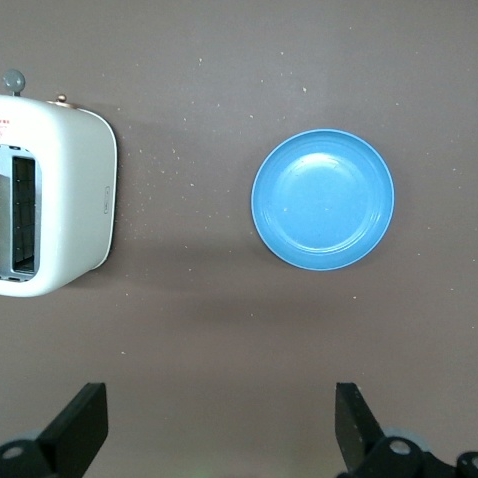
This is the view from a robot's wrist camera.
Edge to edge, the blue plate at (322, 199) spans 20 cm.
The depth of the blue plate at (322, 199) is 56 cm.
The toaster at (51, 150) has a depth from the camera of 41 cm.
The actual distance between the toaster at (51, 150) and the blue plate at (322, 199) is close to 35 cm.
